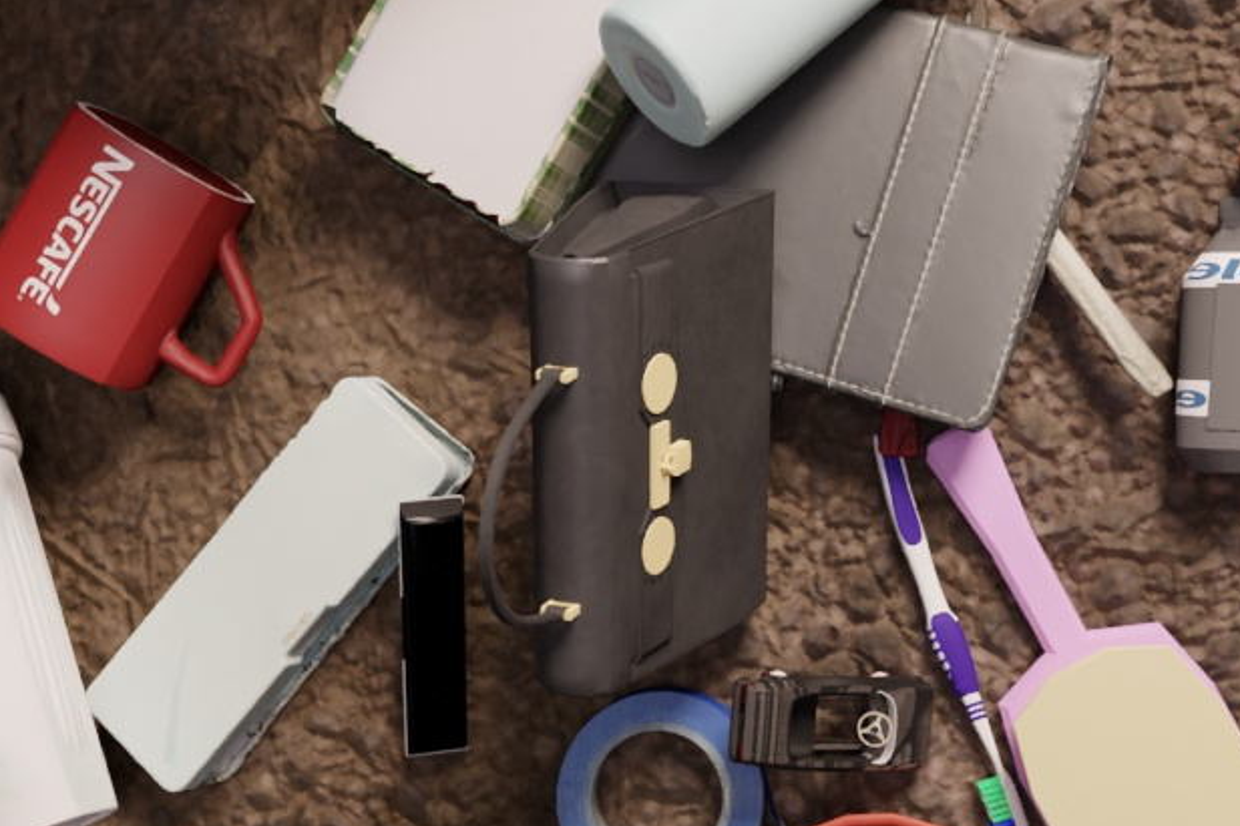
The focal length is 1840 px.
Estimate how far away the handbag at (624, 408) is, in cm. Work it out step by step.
Edge pixels: (631, 187), (614, 694)
Actual span parallel to the image plane ≈ 19.0 cm
Apparent span = √((631 - 614)² + (694 - 187)²) = 507 px
Depth = focal length × actual span / apparent span = 1840 × 19.0 / 507 = 69.0 cm
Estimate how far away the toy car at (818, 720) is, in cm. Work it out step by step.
Edge pixels: (731, 719), (927, 724)
Actual span parallel to the image plane ≈ 8.2 cm
Apparent span = √((927 - 731)² + (724 - 719)²) = 196 px
Depth = focal length × actual span / apparent span = 1840 × 8.2 / 196 = 77.0 cm
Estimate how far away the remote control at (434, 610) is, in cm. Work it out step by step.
Edge pixels: (432, 497), (437, 755)
Actual span parallel to the image plane ≈ 11.2 cm
Apparent span = √((437 - 432)² + (755 - 497)²) = 258 px
Depth = focal length × actual span / apparent span = 1840 × 11.2 / 258 = 79.9 cm
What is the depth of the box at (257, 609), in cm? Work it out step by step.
Edge pixels: (423, 410), (136, 762)
Actual span parallel to the image plane ≈ 20.1 cm
Apparent span = √((423 - 136)² + (762 - 410)²) = 454 px
Depth = focal length × actual span / apparent span = 1840 × 20.1 / 454 = 81.5 cm
